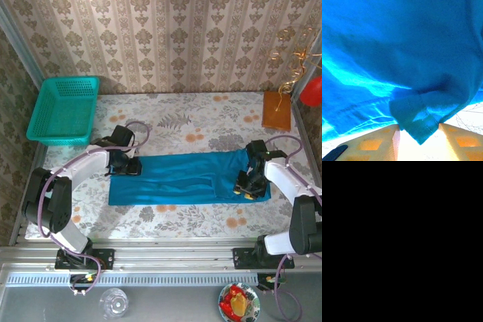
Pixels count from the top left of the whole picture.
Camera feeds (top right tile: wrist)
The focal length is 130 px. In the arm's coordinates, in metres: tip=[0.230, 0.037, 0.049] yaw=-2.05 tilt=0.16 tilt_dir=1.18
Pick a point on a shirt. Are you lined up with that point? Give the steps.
Shirt: at (416, 124)
Going straight down, the gripper lands at: (422, 116)
Error right in the picture ≈ -0.004 m
Error up in the picture ≈ -0.008 m
Picture right, in the arm's axes = (cos(yaw), sin(yaw)) = (cos(-2.05), sin(-2.05)) = (-0.461, -0.887)
Picture up, in the arm's axes = (-sin(yaw), cos(yaw)) = (0.887, -0.461)
Move = error right * picture right + error up * picture up = -0.004 * (-0.461, -0.887) + (-0.008) * (0.887, -0.461) = (-0.005, 0.007) m
Goal = tip + move = (0.230, 0.037) + (-0.005, 0.007) = (0.225, 0.044) m
Distance to move = sqrt((-0.005)^2 + 0.007^2) = 0.009 m
Lined up (within 0.02 m)? 0.009 < 0.02, so yes
